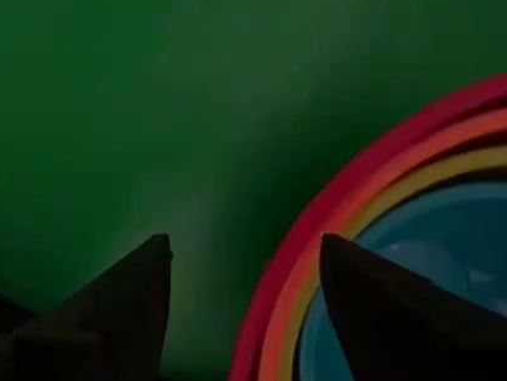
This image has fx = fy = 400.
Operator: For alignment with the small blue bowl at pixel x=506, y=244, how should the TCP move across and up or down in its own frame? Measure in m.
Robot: Right: 0.12 m and down: 0.03 m
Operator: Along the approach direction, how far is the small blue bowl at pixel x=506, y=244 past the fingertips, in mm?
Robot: Around 64 mm
